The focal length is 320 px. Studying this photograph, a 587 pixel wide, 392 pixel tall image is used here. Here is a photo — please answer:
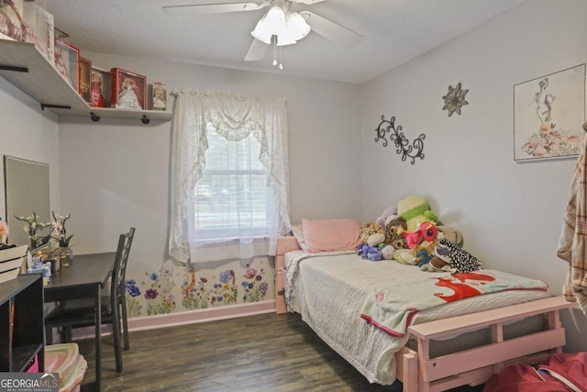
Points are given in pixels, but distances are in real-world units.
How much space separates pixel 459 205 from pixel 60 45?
3.06 metres

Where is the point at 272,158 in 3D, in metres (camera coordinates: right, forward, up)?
(-0.21, 3.28, 0.38)

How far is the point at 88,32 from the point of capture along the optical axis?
2420 mm

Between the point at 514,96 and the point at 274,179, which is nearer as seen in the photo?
the point at 514,96

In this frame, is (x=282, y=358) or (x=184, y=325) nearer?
(x=282, y=358)

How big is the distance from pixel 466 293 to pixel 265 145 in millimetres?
2191

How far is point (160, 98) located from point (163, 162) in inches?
22.5

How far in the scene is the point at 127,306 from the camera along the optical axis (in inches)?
115

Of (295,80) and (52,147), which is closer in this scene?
(52,147)

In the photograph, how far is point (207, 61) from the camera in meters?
3.01

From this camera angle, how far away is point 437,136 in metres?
2.78

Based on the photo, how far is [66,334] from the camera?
248 cm

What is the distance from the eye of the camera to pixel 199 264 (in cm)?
313

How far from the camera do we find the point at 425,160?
291 cm

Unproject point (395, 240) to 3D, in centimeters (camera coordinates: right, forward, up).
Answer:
(88, 278, -38)

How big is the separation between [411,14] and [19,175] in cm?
275

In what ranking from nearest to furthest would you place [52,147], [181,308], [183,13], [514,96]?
[183,13]
[514,96]
[52,147]
[181,308]

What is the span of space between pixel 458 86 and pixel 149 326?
11.0ft

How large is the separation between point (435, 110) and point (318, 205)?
1500 mm

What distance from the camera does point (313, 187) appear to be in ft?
11.7

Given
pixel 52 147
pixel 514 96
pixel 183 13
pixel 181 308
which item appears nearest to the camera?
pixel 183 13

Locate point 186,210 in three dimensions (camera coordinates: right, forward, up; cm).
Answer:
(-100, 302, -14)

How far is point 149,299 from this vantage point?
2.98 metres
